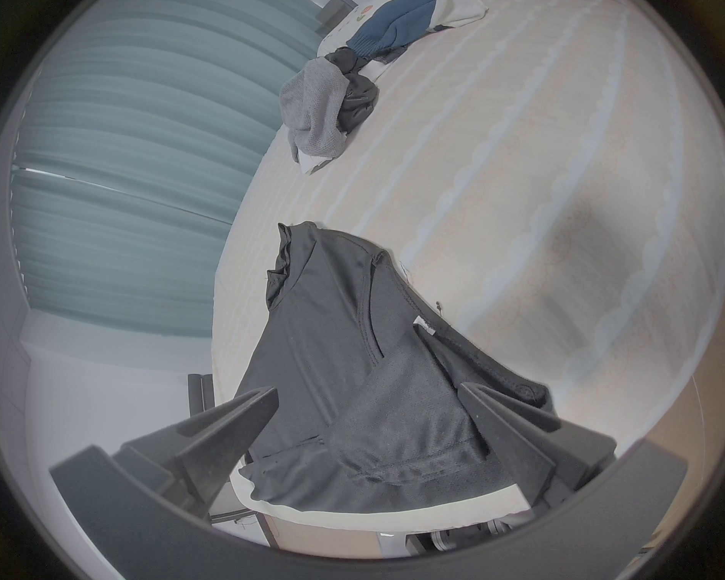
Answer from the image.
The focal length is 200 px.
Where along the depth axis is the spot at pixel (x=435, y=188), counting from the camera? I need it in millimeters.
~168 millimeters

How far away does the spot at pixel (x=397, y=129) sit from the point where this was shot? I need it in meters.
~0.215 meters

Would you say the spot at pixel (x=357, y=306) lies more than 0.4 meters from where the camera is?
no

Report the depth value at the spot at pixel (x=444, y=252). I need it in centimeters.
~15.5 centimeters

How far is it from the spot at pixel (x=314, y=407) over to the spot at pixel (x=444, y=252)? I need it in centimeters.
~23.3 centimeters

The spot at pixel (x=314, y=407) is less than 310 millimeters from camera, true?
yes

